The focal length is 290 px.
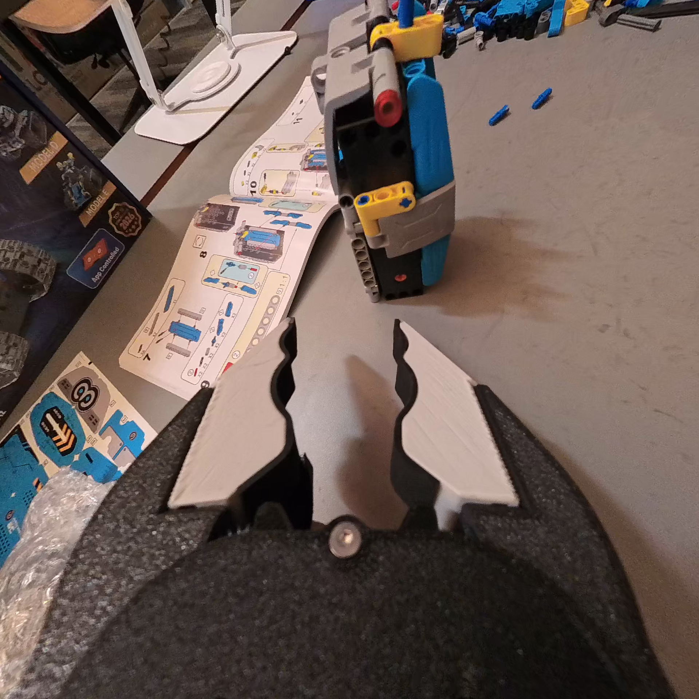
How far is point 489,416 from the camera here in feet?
0.267

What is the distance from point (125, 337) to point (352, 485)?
0.741 feet

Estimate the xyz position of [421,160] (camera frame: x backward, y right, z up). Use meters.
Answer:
(-0.107, 0.026, 0.069)

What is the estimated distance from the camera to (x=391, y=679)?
3.8 cm

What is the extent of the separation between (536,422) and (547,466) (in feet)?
0.267

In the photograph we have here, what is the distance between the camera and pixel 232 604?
4.4 cm

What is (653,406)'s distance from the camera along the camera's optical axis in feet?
0.420

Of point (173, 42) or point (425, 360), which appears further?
point (173, 42)

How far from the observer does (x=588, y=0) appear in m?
0.238

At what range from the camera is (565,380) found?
0.465ft

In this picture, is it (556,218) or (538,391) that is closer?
(538,391)

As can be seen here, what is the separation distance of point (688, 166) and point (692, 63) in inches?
3.80

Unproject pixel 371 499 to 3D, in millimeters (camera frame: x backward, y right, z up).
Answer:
(-145, 11, -74)

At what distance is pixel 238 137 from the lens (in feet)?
1.081

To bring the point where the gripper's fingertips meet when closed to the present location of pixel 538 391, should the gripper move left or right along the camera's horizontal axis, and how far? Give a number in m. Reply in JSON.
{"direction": "right", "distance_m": 0.092}

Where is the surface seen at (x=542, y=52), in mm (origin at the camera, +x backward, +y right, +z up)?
(-241, 159, 244)

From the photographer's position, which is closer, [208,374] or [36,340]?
[208,374]

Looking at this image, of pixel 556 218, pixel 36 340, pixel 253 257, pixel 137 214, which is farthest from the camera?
pixel 137 214

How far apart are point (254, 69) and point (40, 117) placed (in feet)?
0.894

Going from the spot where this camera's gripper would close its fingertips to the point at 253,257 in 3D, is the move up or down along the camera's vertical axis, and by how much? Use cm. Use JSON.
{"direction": "up", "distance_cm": 5.6}

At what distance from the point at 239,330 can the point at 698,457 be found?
24.3 cm

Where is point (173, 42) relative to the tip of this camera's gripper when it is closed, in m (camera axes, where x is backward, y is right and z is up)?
(-2.587, -1.648, 2.858)

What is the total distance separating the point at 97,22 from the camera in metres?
1.608

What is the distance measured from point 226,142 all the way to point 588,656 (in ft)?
1.434

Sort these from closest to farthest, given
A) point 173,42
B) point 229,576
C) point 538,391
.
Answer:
point 229,576
point 538,391
point 173,42

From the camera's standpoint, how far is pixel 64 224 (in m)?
0.246

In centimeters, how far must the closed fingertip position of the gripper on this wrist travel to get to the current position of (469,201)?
13.0
